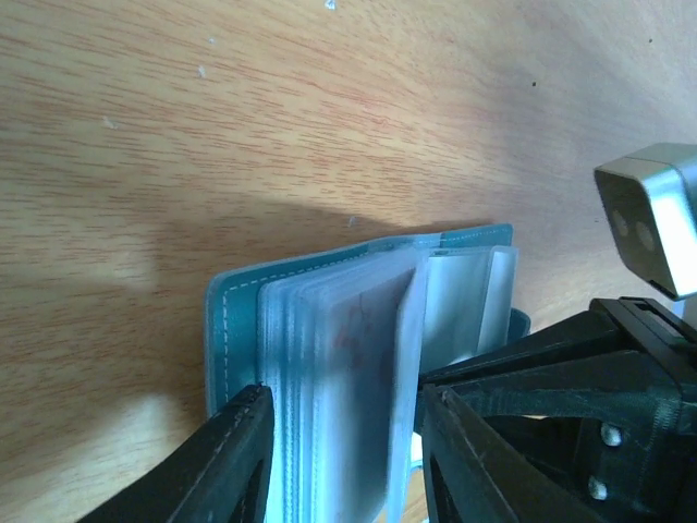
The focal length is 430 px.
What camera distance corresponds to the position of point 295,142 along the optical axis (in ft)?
0.379

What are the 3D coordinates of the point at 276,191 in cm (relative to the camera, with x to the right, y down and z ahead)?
(-1.8, -1.8, 11.4)

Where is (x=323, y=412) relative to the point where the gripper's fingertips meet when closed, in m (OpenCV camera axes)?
(-0.006, 0.006, 0.016)

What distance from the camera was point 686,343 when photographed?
140 mm

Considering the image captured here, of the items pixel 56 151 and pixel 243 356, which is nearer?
pixel 56 151

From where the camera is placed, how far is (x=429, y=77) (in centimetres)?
14.8

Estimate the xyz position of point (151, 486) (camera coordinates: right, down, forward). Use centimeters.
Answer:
(-2.6, 3.0, 5.6)

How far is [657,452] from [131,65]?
0.547 feet

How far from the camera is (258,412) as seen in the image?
0.277 feet

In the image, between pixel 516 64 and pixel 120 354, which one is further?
pixel 516 64

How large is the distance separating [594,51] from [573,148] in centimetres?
5.6

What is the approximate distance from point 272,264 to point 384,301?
0.034 m

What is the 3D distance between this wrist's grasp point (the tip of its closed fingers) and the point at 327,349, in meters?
0.017

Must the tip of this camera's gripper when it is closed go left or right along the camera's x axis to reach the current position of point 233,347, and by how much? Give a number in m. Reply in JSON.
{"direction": "left", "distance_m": 0.028}

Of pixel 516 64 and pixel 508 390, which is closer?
pixel 508 390

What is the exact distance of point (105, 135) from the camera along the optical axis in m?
0.084

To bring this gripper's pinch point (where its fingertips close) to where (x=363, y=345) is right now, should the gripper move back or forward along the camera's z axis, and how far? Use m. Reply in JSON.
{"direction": "forward", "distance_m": 0.024}

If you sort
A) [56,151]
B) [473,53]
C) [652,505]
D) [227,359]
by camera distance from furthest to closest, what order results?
[473,53]
[652,505]
[227,359]
[56,151]

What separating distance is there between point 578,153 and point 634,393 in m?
0.176

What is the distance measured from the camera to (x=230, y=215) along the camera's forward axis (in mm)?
106

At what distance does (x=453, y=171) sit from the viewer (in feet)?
0.550

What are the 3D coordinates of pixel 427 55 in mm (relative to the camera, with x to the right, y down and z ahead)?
(28, -70, 145)

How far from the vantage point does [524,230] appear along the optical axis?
0.725ft

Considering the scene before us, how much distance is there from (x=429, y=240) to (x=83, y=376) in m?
0.109

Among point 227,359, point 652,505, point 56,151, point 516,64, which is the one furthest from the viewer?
point 516,64

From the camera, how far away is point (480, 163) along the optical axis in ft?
0.593
